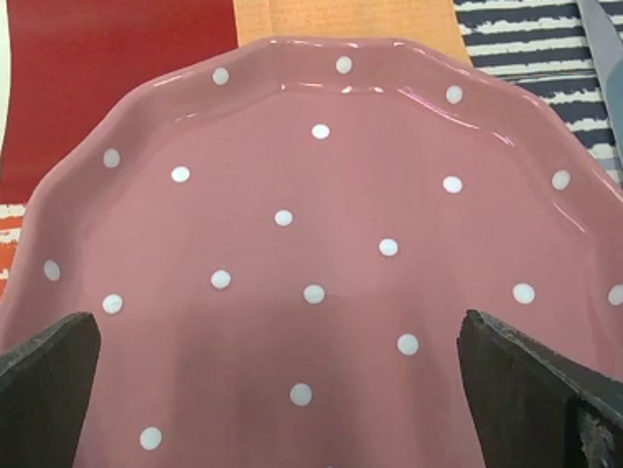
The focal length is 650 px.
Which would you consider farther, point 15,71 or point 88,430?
point 15,71

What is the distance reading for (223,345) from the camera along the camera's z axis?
0.193m

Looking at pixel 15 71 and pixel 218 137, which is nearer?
pixel 218 137

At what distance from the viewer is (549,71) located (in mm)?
257

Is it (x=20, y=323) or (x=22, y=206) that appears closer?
(x=20, y=323)

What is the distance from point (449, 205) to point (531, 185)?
0.095ft

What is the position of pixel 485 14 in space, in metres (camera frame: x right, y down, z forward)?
(0.072, -0.092, 0.271)

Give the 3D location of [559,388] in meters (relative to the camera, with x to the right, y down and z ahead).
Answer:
(0.038, 0.024, 0.099)

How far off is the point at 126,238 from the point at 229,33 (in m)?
0.101

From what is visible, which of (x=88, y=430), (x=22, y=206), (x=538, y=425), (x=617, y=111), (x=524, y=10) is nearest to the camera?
(x=538, y=425)

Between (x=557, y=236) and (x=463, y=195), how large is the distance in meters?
0.033

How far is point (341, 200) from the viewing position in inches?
8.56

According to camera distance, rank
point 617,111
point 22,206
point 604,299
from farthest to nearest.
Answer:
point 617,111
point 22,206
point 604,299

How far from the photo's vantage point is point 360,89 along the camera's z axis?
0.777 feet

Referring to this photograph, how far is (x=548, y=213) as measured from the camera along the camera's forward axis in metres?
0.215

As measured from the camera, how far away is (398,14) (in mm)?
269

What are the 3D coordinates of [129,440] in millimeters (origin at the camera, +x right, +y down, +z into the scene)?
(-51, 58, 179)

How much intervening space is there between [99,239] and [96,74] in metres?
0.078

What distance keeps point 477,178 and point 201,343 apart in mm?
107

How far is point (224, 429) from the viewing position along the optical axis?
0.594ft

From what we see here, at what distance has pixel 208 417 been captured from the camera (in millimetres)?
183

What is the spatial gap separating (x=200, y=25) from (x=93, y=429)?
0.163m

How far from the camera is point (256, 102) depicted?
234mm
